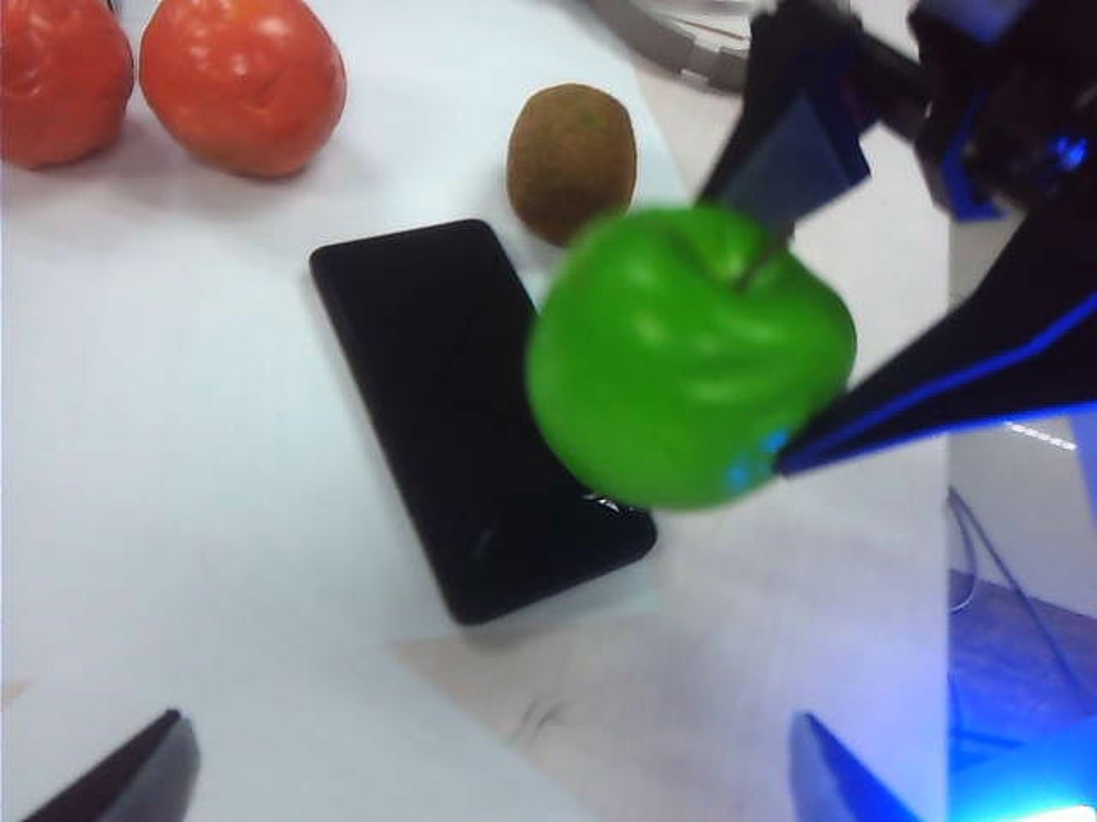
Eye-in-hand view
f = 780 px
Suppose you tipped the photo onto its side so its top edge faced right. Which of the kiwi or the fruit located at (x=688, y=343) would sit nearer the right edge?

the kiwi

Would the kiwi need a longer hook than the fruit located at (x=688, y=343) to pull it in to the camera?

yes

